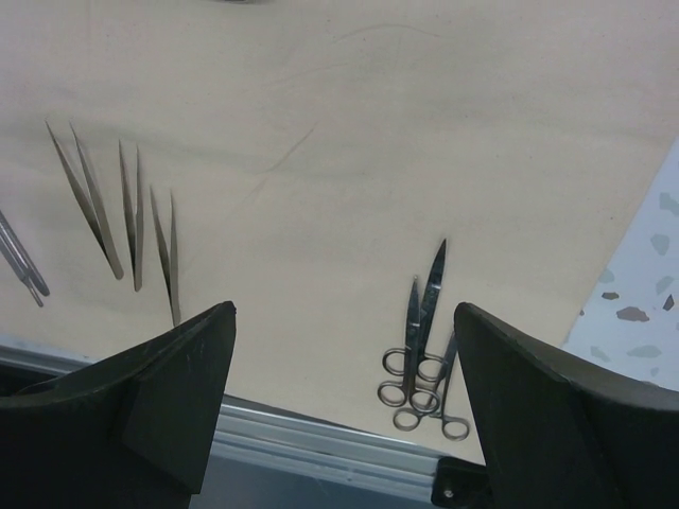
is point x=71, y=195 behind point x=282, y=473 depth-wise No
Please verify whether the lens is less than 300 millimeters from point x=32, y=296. No
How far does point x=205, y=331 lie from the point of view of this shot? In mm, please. ~116 millimeters
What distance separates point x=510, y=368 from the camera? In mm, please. ~97 millimeters
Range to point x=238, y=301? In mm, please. ~344 millimeters
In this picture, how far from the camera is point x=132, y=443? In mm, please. ~77 millimeters
